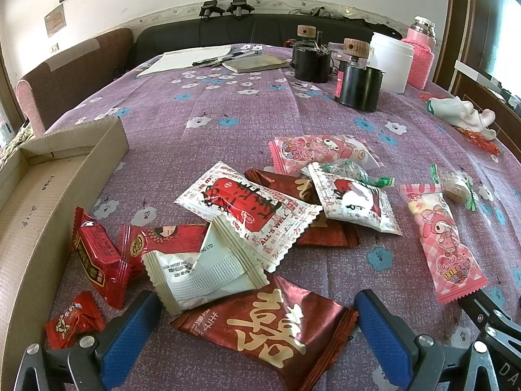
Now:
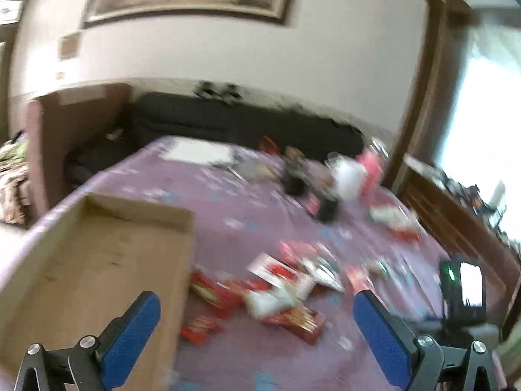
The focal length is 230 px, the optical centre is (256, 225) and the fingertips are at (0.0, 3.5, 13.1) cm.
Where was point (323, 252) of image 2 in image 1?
[358, 154]
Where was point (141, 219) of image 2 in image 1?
[66, 152]
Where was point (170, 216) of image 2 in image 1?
[90, 136]
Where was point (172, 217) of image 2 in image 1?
[91, 137]
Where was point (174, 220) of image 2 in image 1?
[93, 140]
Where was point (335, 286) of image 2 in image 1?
[376, 223]
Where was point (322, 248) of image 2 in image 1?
[356, 145]
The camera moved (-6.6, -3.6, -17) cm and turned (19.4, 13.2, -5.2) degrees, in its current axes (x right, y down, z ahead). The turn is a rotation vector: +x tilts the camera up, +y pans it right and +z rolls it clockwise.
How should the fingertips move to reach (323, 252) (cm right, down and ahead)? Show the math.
In image 1: (358, 154)
Lens distortion: too large to triangulate
Estimated depth ≈ 36.1 cm
Right of the camera ≈ 10.9 cm
Down from the camera ≈ 4.4 cm
From the fingertips = (right, down, depth) − fingertips = (10.9, 4.4, 36.1) − (0.0, 3.5, 13.1) = (10.9, 0.9, 23.0) cm
If I closed now, would that point be between the fingertips? no
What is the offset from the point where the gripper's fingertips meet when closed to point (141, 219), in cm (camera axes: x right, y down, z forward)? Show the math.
In image 1: (66, 152)
Lens distortion: too large to triangulate
Estimated depth ≈ 32.3 cm
Right of the camera ≈ -17.8 cm
Down from the camera ≈ -1.0 cm
From the fingertips = (right, down, depth) − fingertips = (-17.8, -1.0, 32.3) − (0.0, 3.5, 13.1) = (-17.8, -4.5, 19.2) cm
If I closed now, would that point be between the fingertips? no
